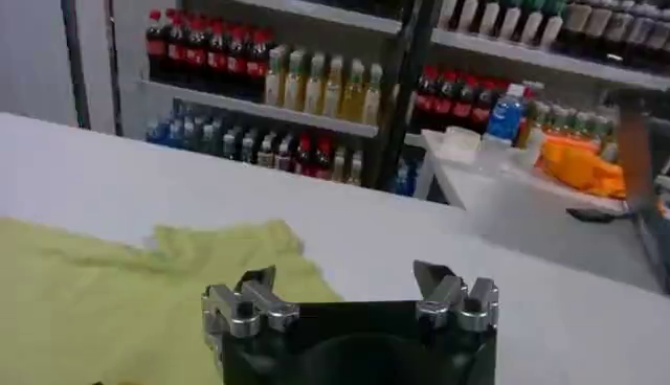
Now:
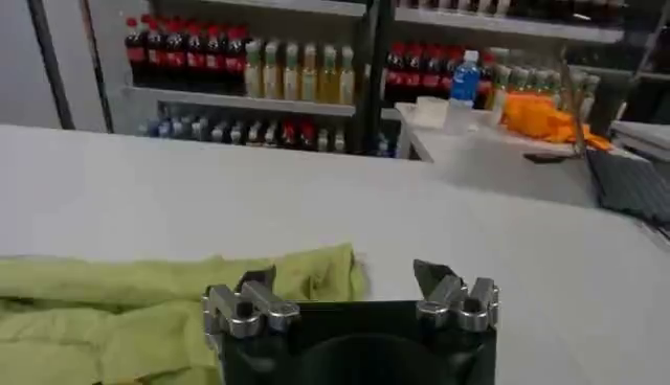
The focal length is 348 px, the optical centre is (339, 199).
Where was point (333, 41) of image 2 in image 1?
[362, 56]
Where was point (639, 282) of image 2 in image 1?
out of view
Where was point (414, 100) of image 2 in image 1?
[443, 130]
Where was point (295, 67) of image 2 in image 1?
[319, 79]
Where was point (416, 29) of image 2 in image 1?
[451, 54]
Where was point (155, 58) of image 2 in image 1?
[174, 53]
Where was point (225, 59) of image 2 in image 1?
[247, 62]
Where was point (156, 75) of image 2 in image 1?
[174, 72]
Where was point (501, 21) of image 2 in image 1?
[543, 55]
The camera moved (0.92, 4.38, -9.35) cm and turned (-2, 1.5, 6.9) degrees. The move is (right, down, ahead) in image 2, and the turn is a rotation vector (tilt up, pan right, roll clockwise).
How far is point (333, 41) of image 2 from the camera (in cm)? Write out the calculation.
Same point in image 1: (362, 56)
Lens distortion: small
With the camera's turn undone = (362, 56) rotated by (2, -1.5, -6.9) degrees = (335, 41)
Parallax in x = 335 - 333 = 2 px, too small to triangulate
Depth by eye ≈ 157.8 cm
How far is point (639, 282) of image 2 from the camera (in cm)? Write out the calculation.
Same point in image 1: out of view, so can't triangulate
Depth by eye ≈ 40.4 cm
